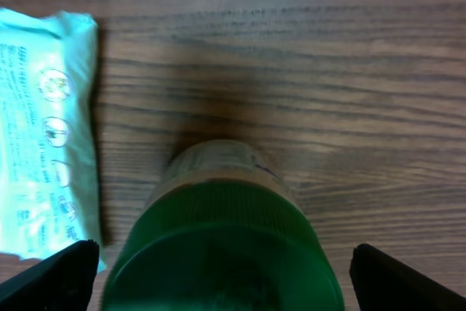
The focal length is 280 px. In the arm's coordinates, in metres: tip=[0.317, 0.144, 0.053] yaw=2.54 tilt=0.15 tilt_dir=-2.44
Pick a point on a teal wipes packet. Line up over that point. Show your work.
Teal wipes packet: pixel (26, 184)
Spot straight below the gripper: (222, 187)
Error right in the image ≈ -0.092 m
Error up in the image ≈ 0.010 m
Image right, in the arm's axes = (cos(yaw), sin(yaw)) = (cos(2.54), sin(2.54)) = (-0.824, 0.566)
Image up, in the arm's axes = (-sin(yaw), cos(yaw)) = (-0.566, -0.824)
Move = error right × image right + error up × image up = -0.092 × (-0.824, 0.566) + 0.010 × (-0.566, -0.824) = (0.070, -0.060) m
New position = tip + move = (0.317, 0.144) + (0.070, -0.060) = (0.387, 0.084) m
Length of the move = √(0.070² + (-0.060)²) = 0.092 m
Lined up to begin with (within 0.02 m)? 0.092 ≥ 0.02, so no
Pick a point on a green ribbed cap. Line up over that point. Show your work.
Green ribbed cap: pixel (222, 253)
Spot straight below the gripper: (222, 187)
Error right in the image ≈ -0.003 m
Error up in the image ≈ 0.021 m, after correcting for the viewing angle (in raw pixels, the point is below the landing spot)
Image right, in the arm's axes = (cos(yaw), sin(yaw)) = (cos(2.54), sin(2.54)) = (-0.824, 0.566)
Image up, in the arm's axes = (-sin(yaw), cos(yaw)) = (-0.566, -0.824)
Move = error right × image right + error up × image up = -0.003 × (-0.824, 0.566) + 0.021 × (-0.566, -0.824) = (-0.009, -0.019) m
New position = tip + move = (0.317, 0.144) + (-0.009, -0.019) = (0.308, 0.125) m
Length of the move = √((-0.009)² + (-0.019)²) = 0.021 m
Lined up to begin with (within 0.02 m)? 0.021 ≥ 0.02, so no
